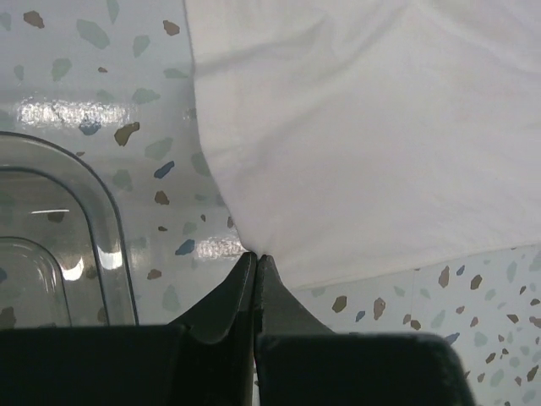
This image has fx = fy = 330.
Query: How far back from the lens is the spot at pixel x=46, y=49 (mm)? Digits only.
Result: 200
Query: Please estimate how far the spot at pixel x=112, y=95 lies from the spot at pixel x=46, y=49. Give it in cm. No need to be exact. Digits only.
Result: 4
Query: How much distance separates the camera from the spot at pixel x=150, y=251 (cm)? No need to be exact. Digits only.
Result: 23
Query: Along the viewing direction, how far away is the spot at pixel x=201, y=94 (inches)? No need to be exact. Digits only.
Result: 9
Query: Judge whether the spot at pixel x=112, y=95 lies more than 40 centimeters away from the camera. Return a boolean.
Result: false
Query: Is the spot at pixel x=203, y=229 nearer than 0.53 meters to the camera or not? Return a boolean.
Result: true
